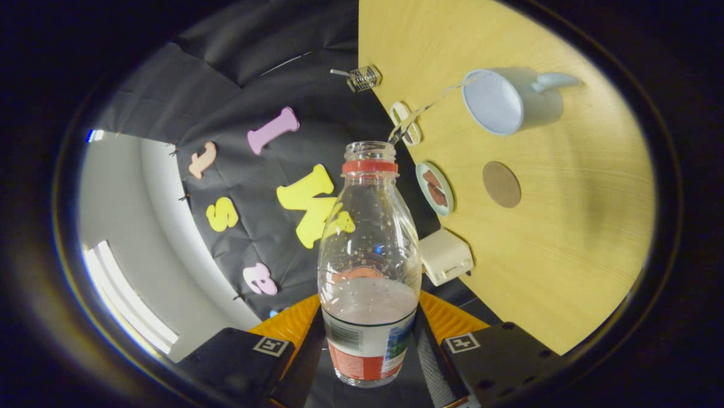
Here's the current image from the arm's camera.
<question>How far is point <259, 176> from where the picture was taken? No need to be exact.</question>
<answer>0.91 meters.</answer>
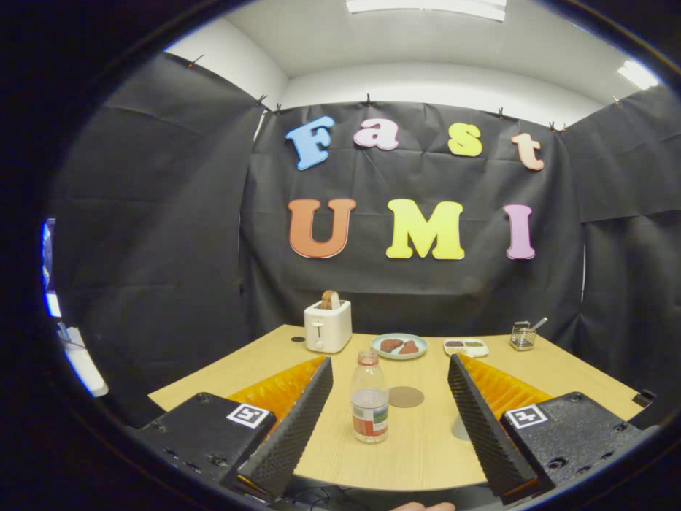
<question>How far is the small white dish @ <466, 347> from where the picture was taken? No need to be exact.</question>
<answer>0.69 meters.</answer>
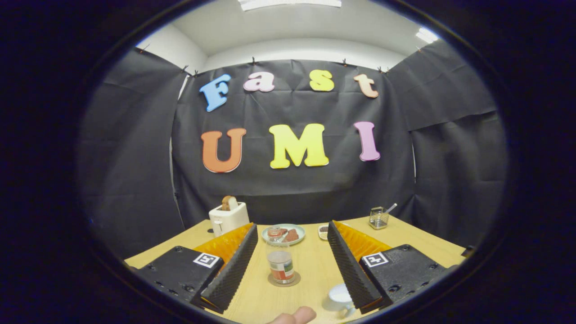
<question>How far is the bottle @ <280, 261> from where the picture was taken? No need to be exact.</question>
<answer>0.27 meters.</answer>
